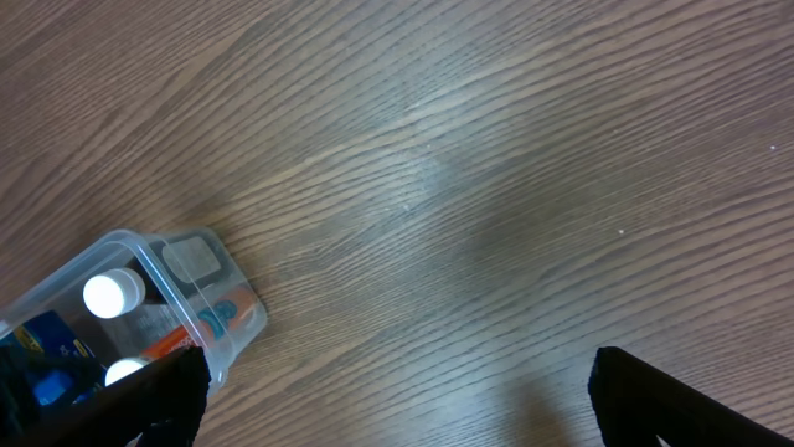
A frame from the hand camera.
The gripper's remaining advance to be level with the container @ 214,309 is 17.8 cm.
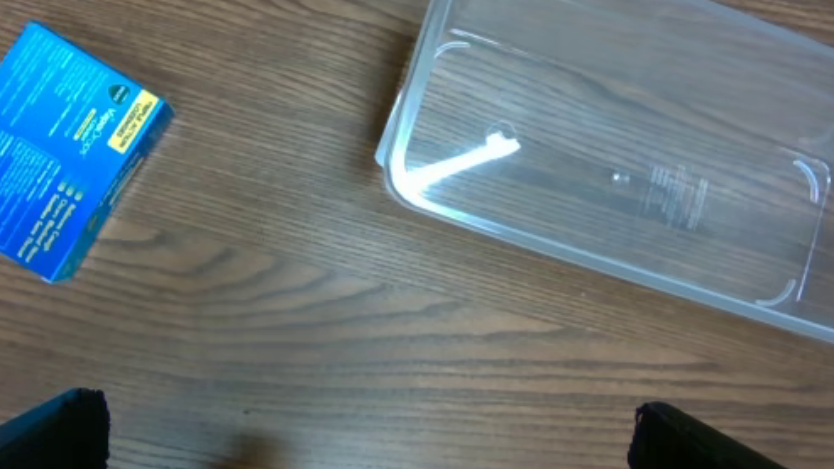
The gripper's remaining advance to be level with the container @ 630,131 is 27.2 cm.
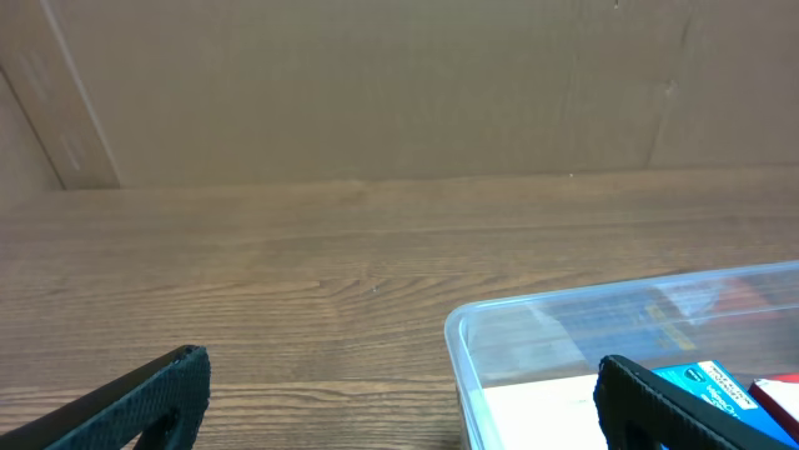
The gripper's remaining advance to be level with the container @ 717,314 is 13.1 cm.
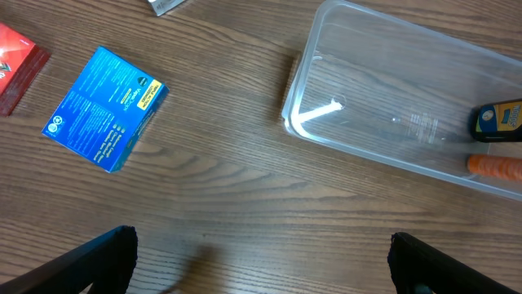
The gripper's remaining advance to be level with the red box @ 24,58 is 21.2 cm.
